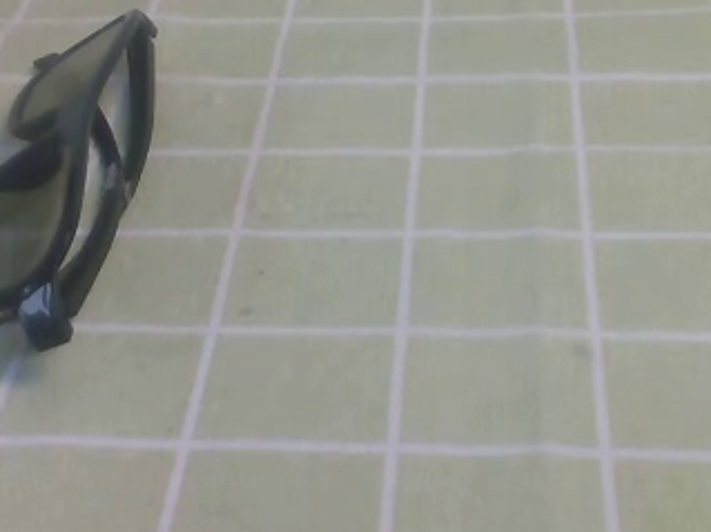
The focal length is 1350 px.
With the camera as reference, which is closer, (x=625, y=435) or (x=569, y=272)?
(x=625, y=435)

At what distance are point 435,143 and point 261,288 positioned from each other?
3.02 inches

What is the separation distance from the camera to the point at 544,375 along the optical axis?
0.330m

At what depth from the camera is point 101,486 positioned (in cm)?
31.2

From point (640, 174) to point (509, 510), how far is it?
0.424 ft

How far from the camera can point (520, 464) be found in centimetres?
30.8

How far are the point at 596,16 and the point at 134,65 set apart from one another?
15.8cm

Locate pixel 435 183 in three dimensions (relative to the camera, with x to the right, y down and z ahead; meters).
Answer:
(0.023, -0.024, 0.390)

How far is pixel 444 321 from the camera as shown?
347 millimetres

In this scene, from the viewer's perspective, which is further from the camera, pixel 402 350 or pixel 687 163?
pixel 687 163

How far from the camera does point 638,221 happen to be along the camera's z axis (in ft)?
1.219

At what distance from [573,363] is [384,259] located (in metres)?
0.064

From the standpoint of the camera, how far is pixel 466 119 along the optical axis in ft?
1.353

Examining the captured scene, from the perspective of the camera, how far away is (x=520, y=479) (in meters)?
0.304

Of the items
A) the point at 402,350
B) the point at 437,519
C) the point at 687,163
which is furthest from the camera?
the point at 687,163

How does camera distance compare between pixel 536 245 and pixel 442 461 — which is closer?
pixel 442 461

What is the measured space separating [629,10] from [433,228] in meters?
0.140

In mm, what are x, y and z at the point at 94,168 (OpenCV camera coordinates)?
(-76, -29, 395)

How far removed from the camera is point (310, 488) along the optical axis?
12.08 inches

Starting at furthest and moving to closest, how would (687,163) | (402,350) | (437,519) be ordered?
(687,163)
(402,350)
(437,519)

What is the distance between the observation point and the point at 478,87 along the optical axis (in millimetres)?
432

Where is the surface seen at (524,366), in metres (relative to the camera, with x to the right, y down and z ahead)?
(0.042, 0.025, 0.332)

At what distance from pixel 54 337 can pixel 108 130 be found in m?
0.094
